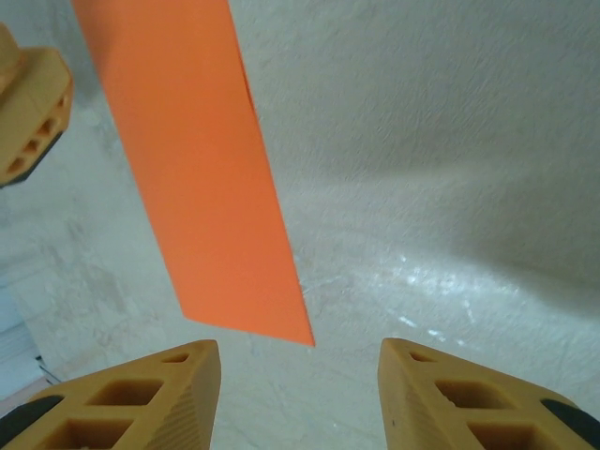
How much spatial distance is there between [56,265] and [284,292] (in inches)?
12.27

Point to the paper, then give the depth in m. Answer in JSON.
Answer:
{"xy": [202, 178], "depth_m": 0.170}

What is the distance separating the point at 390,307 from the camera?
0.427ft

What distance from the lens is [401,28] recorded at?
9.5 cm

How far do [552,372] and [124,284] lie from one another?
0.265m

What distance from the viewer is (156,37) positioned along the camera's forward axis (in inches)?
6.08

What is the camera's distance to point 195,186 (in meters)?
0.175

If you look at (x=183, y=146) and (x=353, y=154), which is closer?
(x=353, y=154)

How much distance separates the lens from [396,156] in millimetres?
109

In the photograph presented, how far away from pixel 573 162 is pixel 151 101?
0.165 meters

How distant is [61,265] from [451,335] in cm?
36.8

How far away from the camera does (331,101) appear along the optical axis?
0.116 m

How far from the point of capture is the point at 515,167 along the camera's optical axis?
0.298ft

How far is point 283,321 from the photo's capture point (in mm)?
171

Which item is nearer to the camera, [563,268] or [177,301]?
[563,268]

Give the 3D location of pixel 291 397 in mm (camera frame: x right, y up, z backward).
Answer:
(-3, -90, -191)

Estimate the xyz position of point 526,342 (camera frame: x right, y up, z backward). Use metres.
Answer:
(0.066, -0.034, -0.105)

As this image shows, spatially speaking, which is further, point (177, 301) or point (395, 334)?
point (177, 301)
